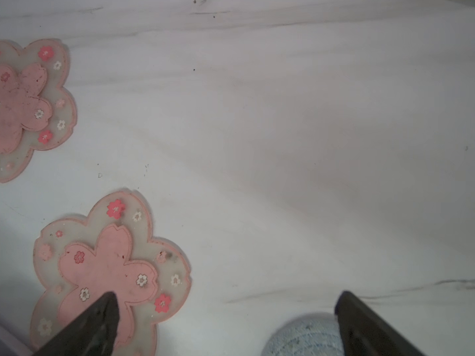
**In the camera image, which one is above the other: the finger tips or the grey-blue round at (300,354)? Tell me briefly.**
In the camera image, the finger tips are above the grey-blue round at (300,354).

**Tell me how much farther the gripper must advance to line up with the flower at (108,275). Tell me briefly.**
8.5 cm along the approach axis.

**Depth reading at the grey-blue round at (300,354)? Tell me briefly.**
Depth: 17.7 cm.

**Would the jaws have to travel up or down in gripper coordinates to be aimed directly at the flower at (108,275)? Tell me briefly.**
The gripper should go down.

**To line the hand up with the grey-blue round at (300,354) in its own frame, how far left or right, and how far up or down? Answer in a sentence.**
It's 6.2 cm right and 11.0 cm down in the gripper's frame.

